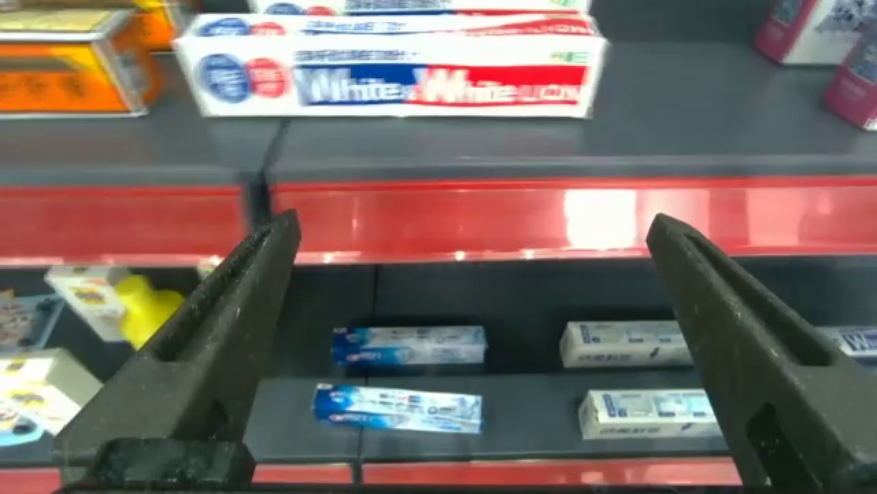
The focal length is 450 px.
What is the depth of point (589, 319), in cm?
68.9
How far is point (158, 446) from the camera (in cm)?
6.4
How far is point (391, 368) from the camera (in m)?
0.623
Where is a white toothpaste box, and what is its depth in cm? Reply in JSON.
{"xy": [647, 413], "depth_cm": 53.3}
